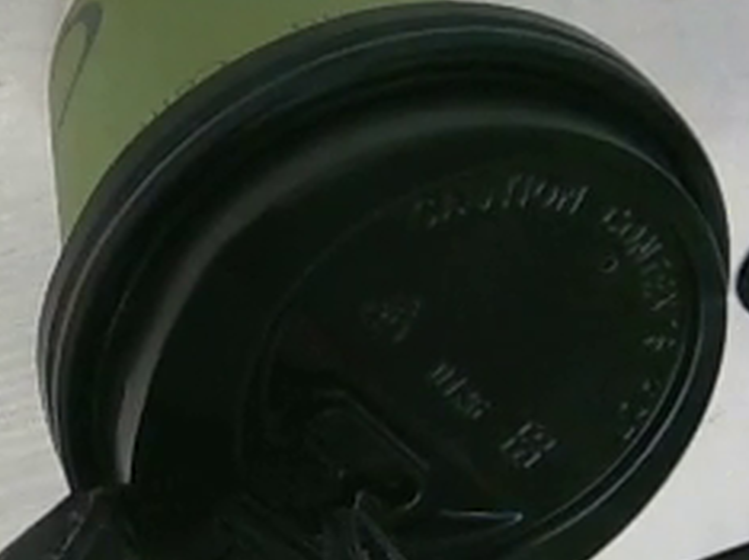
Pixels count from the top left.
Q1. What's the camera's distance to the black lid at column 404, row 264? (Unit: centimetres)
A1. 13.5

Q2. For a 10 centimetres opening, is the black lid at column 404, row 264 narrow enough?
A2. yes

